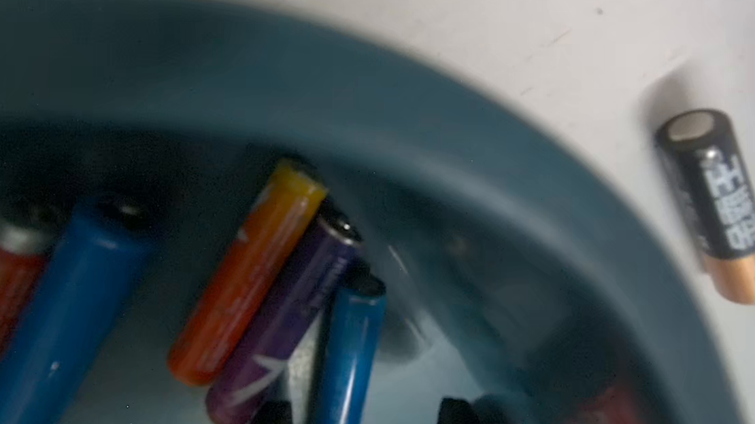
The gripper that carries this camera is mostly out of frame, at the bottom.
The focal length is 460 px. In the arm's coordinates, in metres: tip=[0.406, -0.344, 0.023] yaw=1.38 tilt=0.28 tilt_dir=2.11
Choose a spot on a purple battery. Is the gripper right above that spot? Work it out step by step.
Purple battery: pixel (281, 333)
Spot straight below the gripper: (369, 413)
Offset right in the picture ≈ -0.017 m
Offset up in the picture ≈ 0.021 m
Picture right, in the arm's axes = (cos(yaw), sin(yaw)) = (cos(1.38), sin(1.38)) = (0.190, 0.982)
Picture up, in the arm's axes = (-sin(yaw), cos(yaw)) = (-0.982, 0.190)
Move = offset right * picture right + offset up * picture up = -0.017 * (0.190, 0.982) + 0.021 * (-0.982, 0.190) = (-0.024, -0.013) m
New position = tip + move = (0.406, -0.344) + (-0.024, -0.013) = (0.382, -0.357) m
Length of the move = sqrt((-0.024)^2 + (-0.013)^2) = 0.027 m
Lined up (within 0.02 m)? 0.027 >= 0.02, so no
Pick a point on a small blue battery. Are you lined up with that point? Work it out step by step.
Small blue battery: pixel (348, 383)
Spot straight below the gripper: (369, 413)
Offset right in the picture ≈ -0.005 m
Offset up in the picture ≈ 0.008 m
Picture right, in the arm's axes = (cos(yaw), sin(yaw)) = (cos(1.38), sin(1.38)) = (0.190, 0.982)
Picture up, in the arm's axes = (-sin(yaw), cos(yaw)) = (-0.982, 0.190)
Move = offset right * picture right + offset up * picture up = -0.005 * (0.190, 0.982) + 0.008 * (-0.982, 0.190) = (-0.009, -0.003) m
New position = tip + move = (0.406, -0.344) + (-0.009, -0.003) = (0.397, -0.347) m
Length of the move = sqrt((-0.009)^2 + (-0.003)^2) = 0.009 m
Lined up (within 0.02 m)? 0.009 < 0.02, so yes
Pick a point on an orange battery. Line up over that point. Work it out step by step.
Orange battery: pixel (245, 284)
Spot straight below the gripper: (369, 413)
Offset right in the picture ≈ -0.024 m
Offset up in the picture ≈ 0.032 m
Picture right, in the arm's axes = (cos(yaw), sin(yaw)) = (cos(1.38), sin(1.38)) = (0.190, 0.982)
Picture up, in the arm's axes = (-sin(yaw), cos(yaw)) = (-0.982, 0.190)
Move = offset right * picture right + offset up * picture up = -0.024 * (0.190, 0.982) + 0.032 * (-0.982, 0.190) = (-0.036, -0.017) m
New position = tip + move = (0.406, -0.344) + (-0.036, -0.017) = (0.370, -0.361) m
Length of the move = sqrt((-0.036)^2 + (-0.017)^2) = 0.040 m
Lined up before moving (within 0.02 m)? 0.040 >= 0.02, so no
